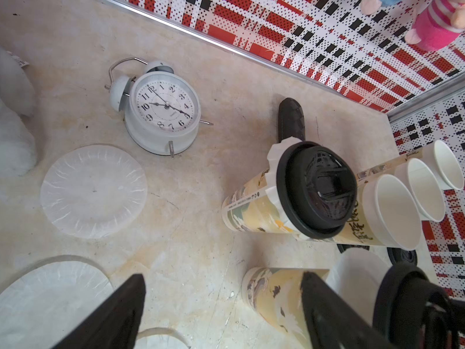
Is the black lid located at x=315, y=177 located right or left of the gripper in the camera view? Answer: right
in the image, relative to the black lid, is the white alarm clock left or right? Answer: left
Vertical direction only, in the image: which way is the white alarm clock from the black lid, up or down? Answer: up
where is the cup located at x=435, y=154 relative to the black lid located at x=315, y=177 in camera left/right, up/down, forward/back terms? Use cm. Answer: right by 28.3 cm; up by 3.3 cm; forward by 16.0 cm
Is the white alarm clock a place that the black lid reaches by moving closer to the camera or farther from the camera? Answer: farther
